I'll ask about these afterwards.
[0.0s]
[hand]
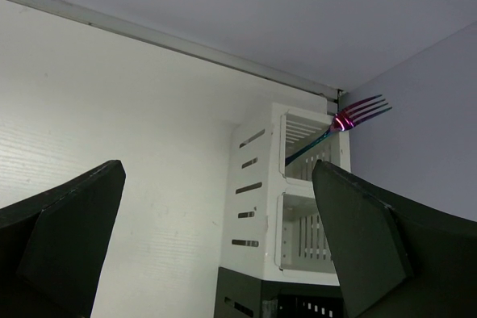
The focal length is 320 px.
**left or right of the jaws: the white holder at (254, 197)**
Right

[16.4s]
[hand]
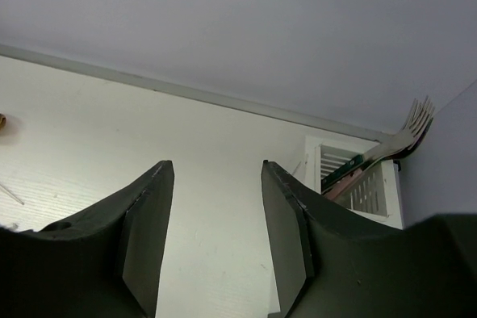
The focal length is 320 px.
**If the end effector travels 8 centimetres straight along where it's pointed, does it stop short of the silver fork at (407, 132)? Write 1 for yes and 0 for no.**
1

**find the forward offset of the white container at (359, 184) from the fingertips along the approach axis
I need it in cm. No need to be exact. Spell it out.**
Thirteen centimetres

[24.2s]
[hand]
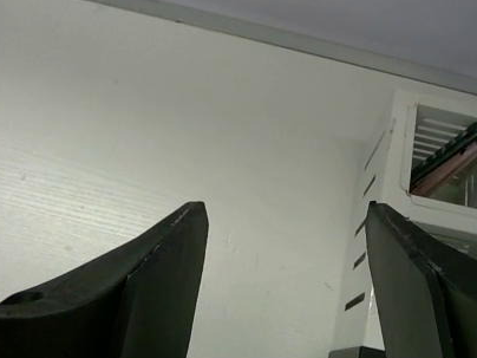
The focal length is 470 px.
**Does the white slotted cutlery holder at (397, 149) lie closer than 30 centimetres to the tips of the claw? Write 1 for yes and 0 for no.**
1

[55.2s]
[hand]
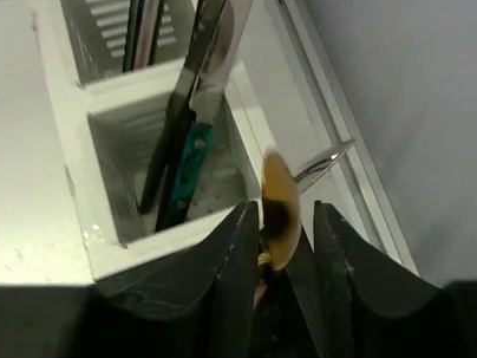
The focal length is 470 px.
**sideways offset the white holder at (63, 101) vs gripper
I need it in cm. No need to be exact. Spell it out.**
Twelve centimetres to the left

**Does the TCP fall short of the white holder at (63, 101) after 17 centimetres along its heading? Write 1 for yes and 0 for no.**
0

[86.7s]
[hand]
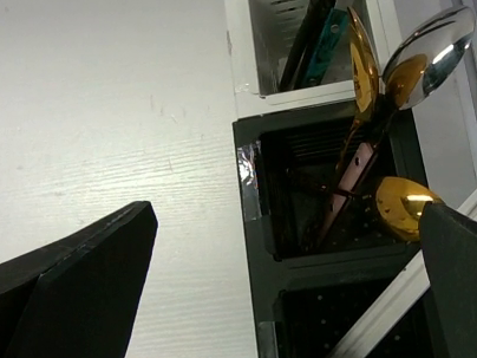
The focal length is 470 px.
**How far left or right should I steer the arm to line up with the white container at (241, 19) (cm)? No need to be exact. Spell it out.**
Three centimetres to the left

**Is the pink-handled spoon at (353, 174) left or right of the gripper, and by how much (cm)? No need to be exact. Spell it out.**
Four centimetres to the right

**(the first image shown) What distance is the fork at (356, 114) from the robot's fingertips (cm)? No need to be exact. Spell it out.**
Twenty-eight centimetres

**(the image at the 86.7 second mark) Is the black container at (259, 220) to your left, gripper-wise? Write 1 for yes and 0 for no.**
1

